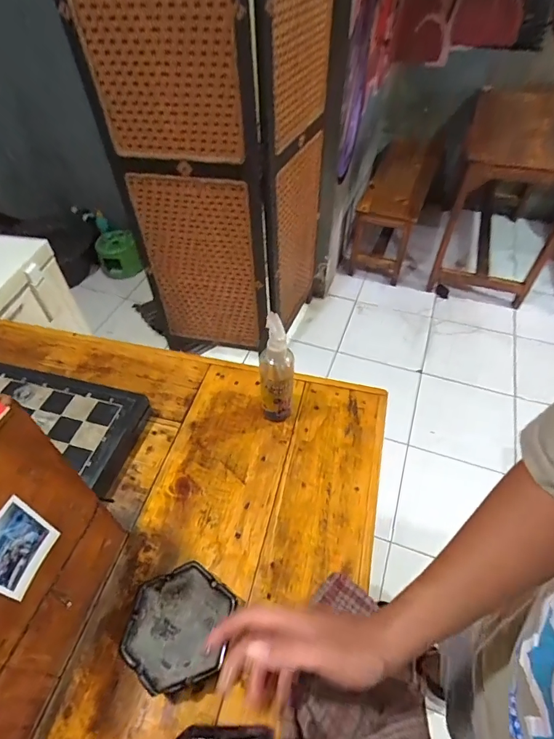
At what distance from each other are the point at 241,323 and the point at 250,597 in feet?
4.354

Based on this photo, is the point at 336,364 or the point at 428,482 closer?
the point at 428,482

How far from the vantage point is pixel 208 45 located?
1004 millimetres

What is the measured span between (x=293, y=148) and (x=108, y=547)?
49.07 inches

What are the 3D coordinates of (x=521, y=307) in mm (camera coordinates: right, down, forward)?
(1250, -316, 2075)

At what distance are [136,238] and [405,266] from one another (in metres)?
1.413

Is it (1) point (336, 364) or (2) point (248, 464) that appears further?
(1) point (336, 364)

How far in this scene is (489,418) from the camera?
1.676 meters

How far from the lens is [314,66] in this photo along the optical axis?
1.158 metres

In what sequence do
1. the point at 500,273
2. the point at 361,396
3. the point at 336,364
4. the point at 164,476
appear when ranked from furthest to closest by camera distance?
1. the point at 500,273
2. the point at 336,364
3. the point at 361,396
4. the point at 164,476

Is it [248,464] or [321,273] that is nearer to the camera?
[248,464]

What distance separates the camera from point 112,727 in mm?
410

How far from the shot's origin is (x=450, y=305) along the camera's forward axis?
2.059 metres

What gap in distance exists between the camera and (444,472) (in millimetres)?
1560

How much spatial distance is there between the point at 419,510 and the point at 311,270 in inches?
45.83

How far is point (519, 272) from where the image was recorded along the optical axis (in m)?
2.320

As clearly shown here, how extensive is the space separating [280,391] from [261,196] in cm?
95.1

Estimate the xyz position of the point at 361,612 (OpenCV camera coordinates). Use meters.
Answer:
(0.099, 0.285, 0.477)

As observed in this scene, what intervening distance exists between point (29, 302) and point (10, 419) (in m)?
0.870

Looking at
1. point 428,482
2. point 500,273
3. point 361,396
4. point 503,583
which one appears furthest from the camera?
point 500,273

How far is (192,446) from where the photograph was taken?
0.616 m

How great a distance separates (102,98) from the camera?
1.175 metres

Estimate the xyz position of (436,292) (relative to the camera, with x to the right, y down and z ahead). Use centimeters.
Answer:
(81.9, -39.4, 209.0)
